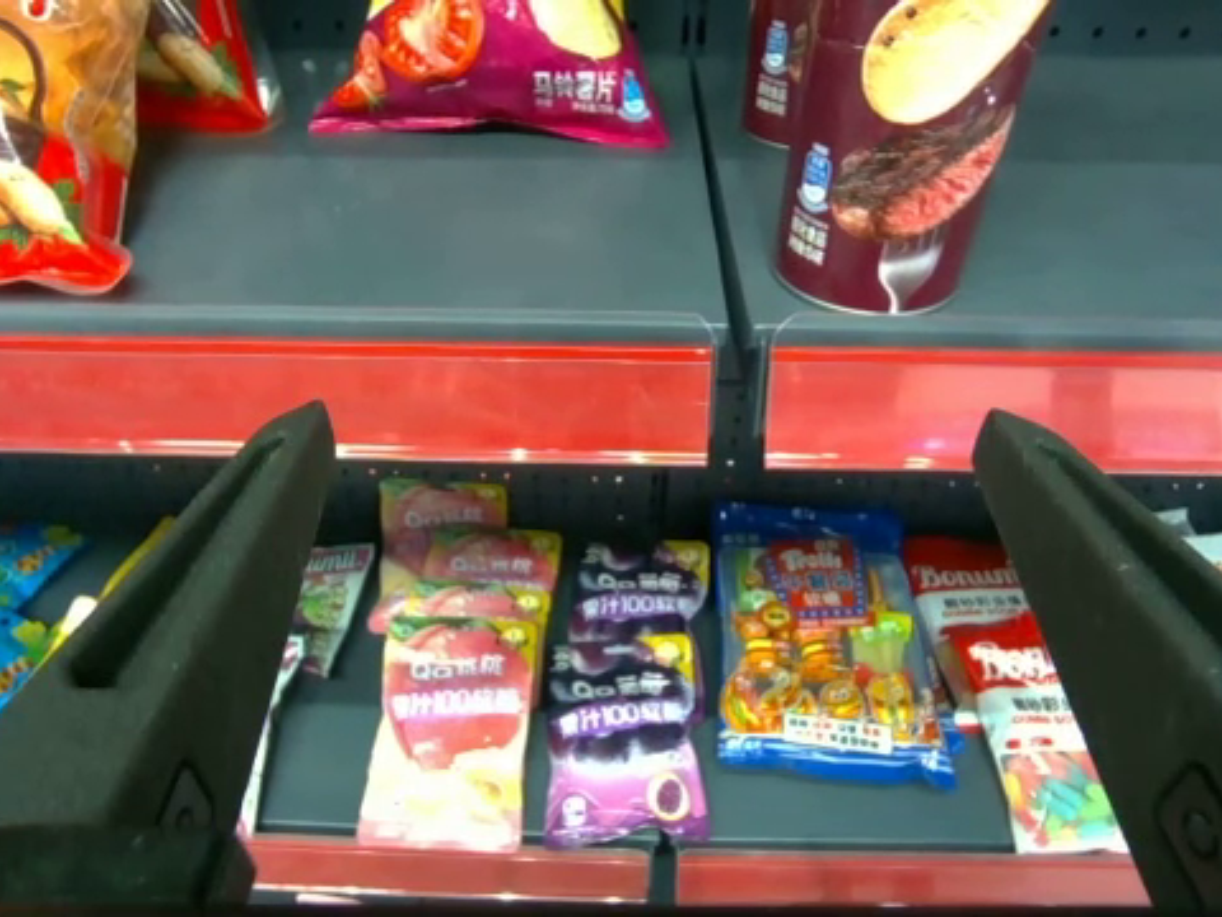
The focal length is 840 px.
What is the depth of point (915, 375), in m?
0.27
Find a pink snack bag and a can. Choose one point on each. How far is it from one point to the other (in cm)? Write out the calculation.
Pink snack bag: at (464, 62), depth ≈ 36.7 cm
Can: at (917, 64), depth ≈ 23.2 cm
Offset in the image plane ≈ 16.2 cm
Depth offset = 36.7 - 23.2 = 13.5 cm
Straight-line distance = √(offset in the image plane² + depth offset²) = √(16.2² + 13.5²) = 21.1 cm
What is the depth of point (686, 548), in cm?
69.0
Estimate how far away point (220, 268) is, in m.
0.30
